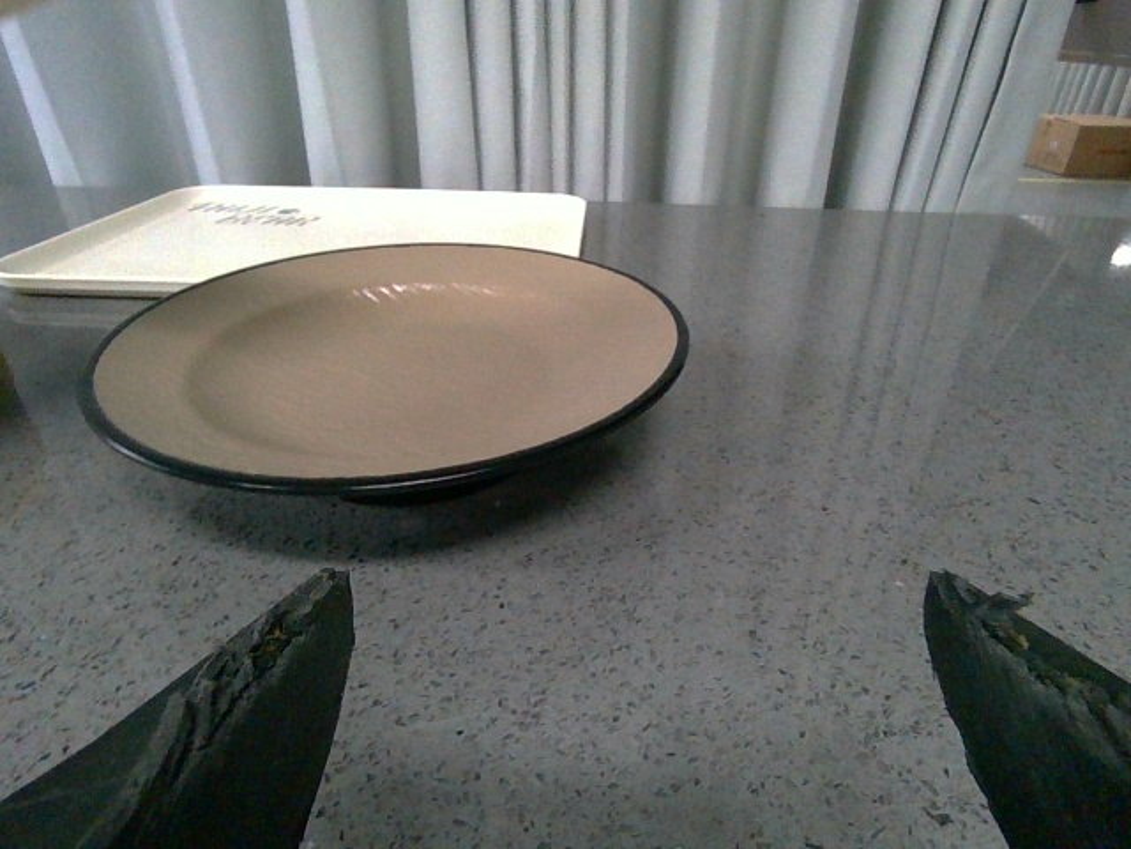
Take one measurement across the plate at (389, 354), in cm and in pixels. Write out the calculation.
Real span: about 19.9 cm
Edges: (80, 403), (685, 347)
Span in the image = sqrt((685 - 80)^2 + (403 - 347)^2) = 608 px
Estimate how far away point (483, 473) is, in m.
0.190
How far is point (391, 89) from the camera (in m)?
0.679
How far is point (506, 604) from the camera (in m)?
0.213
